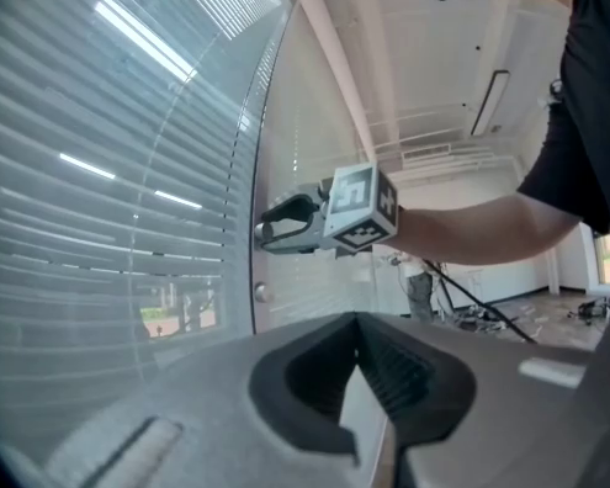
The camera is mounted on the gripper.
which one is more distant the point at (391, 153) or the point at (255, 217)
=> the point at (391, 153)
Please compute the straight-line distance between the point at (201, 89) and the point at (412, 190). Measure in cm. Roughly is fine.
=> 374 cm
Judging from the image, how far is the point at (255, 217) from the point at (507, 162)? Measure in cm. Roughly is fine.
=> 415 cm
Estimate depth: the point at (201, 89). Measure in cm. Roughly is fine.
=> 23 cm
